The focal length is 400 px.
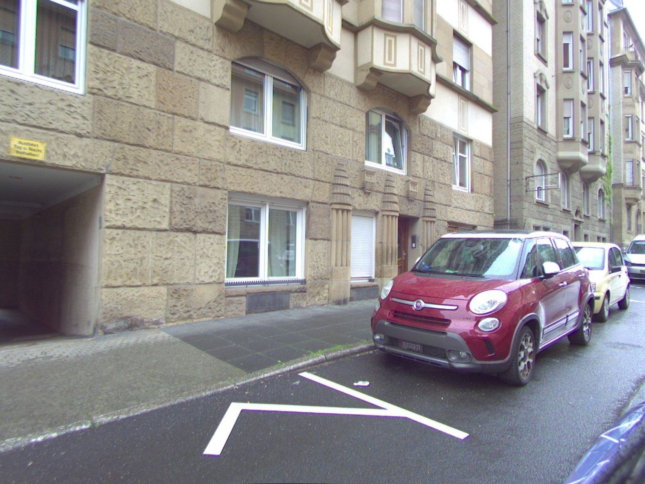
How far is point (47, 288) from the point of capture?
8534 millimetres

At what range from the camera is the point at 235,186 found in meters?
7.17

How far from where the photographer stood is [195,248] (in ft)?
21.8

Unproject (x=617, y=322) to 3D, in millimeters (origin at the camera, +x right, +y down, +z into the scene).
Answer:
(5536, 1460, 8010)

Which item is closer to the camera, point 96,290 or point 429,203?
point 96,290

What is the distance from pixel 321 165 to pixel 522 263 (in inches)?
190

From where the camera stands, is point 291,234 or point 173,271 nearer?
point 173,271

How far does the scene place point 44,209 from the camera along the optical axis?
9125mm

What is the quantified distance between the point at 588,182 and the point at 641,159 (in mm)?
11530

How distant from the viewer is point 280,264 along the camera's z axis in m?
8.75

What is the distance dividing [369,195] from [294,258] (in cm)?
252

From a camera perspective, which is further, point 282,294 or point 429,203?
point 429,203

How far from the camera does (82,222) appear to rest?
6525 mm

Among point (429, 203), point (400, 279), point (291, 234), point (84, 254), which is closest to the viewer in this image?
point (400, 279)

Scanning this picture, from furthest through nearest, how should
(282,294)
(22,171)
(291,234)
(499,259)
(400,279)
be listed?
(291,234), (282,294), (499,259), (22,171), (400,279)

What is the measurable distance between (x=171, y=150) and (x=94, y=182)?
131 cm

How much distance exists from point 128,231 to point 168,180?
1.02 meters

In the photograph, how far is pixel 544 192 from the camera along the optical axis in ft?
63.9

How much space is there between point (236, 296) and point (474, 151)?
34.0ft

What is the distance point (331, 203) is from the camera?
8.96 metres

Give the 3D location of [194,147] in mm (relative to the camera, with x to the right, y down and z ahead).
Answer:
(-2173, -1531, 6592)

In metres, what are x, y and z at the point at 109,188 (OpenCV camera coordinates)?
(-3.12, -0.75, 5.64)

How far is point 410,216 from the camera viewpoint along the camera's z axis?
466 inches
